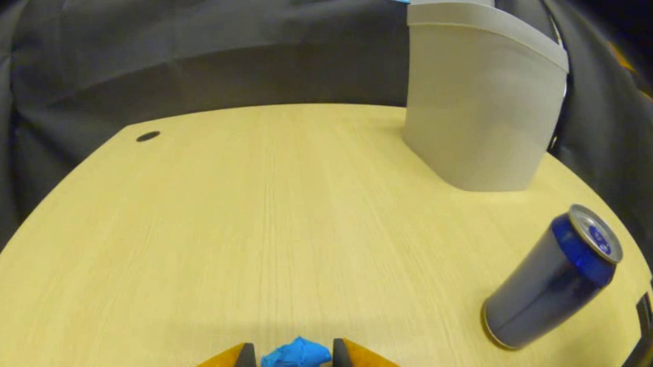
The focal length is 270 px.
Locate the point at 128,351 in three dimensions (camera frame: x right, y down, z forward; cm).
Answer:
(-14.3, 13.3, 11.6)

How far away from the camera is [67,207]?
10.49 inches

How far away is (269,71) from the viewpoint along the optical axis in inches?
25.18

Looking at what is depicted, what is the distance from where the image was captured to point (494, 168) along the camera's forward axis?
0.321 m

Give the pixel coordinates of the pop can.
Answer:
(549, 278)

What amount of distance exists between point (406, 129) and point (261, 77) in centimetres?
41.3

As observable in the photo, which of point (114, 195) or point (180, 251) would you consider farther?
point (114, 195)

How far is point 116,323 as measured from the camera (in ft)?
0.441

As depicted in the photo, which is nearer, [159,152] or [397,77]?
[159,152]

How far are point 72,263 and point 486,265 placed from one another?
17.35 inches

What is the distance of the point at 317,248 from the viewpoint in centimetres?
23.0

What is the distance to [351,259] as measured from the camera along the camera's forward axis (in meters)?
0.219

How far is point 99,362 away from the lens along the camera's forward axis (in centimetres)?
9.8

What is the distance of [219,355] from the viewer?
0.101 metres

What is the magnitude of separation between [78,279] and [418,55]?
1.801 feet

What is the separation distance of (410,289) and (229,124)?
496 mm

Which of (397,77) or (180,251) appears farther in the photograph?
(397,77)

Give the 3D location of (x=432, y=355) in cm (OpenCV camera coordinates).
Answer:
(8.2, 13.0, 14.0)
